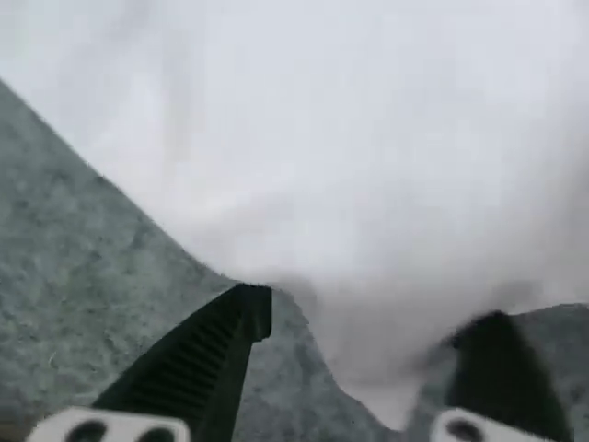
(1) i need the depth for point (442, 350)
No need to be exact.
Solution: 13 centimetres
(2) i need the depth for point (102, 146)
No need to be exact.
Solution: 12 centimetres
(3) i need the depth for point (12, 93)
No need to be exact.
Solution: 11 centimetres
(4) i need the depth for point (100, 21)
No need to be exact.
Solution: 10 centimetres
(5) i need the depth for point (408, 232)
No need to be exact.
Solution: 11 centimetres
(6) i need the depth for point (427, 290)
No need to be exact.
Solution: 12 centimetres
